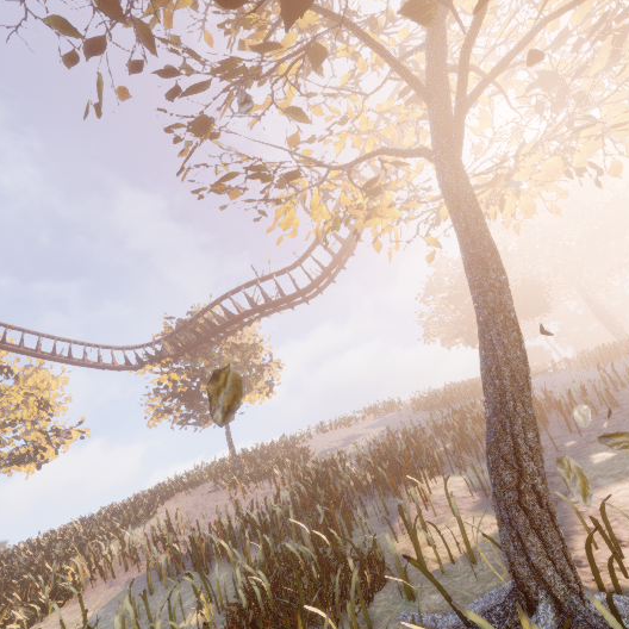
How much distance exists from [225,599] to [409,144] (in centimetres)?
1138

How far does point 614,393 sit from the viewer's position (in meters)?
12.3

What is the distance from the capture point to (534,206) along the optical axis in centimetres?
798

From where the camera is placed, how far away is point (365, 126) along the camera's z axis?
31.6 ft

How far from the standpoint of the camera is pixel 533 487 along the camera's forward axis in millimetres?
3628

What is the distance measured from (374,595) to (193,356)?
21463 millimetres

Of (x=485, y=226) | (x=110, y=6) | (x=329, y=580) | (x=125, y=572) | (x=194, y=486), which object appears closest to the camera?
(x=485, y=226)

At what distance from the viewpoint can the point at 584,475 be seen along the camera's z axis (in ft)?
8.98

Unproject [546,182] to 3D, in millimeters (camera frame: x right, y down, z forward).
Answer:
(4996, -2831, 7885)

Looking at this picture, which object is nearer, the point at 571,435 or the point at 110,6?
the point at 110,6

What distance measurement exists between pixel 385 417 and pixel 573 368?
50.8ft

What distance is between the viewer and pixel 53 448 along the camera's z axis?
2540 cm

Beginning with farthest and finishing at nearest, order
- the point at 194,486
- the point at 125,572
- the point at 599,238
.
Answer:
the point at 599,238 → the point at 194,486 → the point at 125,572

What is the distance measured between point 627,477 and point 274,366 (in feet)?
69.2

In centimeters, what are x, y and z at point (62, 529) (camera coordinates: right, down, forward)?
(-1556, 1337, 2478)

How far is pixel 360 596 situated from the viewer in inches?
204

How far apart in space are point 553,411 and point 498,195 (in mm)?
9609

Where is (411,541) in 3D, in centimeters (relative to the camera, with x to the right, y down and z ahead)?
(174, 404, 668)

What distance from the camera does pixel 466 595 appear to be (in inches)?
196

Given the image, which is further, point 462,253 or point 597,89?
point 597,89

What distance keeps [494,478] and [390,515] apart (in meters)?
6.19

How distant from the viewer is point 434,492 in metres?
9.66

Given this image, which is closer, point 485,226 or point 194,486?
point 485,226
